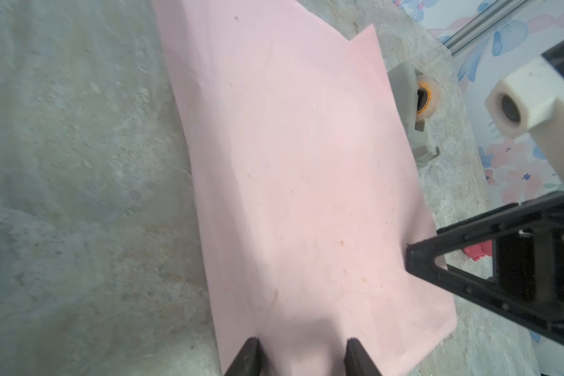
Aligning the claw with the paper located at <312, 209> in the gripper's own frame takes 0.3 centimeters to the right and 4.0 centimeters up.
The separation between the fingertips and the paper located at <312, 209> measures 5.5 centimeters.
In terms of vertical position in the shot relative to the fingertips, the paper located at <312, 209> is further up.
